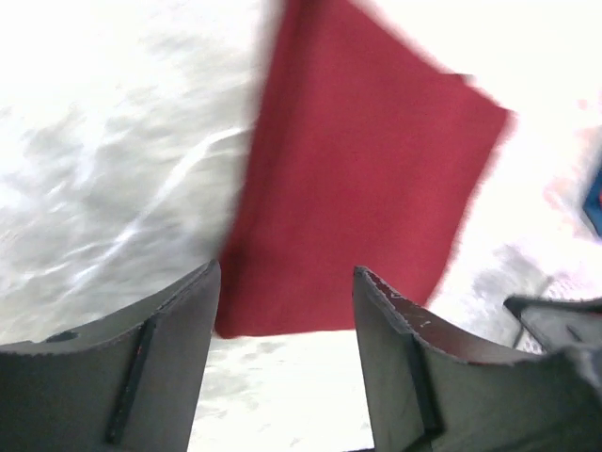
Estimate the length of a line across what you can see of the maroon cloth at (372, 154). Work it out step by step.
Actual size ≈ 20.0 cm
Edge pixels: (328, 329), (401, 43)
Size in pixels = √((401 − 328)² + (329 − 43)²) = 295 px
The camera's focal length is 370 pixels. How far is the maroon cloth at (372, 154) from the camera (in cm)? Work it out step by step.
Depth = focal length × actual size ÷ size in pixels = 370 × 20.0 ÷ 295 = 25.1 cm
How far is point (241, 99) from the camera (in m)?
0.202
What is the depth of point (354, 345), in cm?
32.9
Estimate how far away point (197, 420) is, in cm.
24.9
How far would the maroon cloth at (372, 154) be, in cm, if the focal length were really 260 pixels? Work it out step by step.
Depth = focal length × actual size ÷ size in pixels = 260 × 20.0 ÷ 295 = 17.6 cm
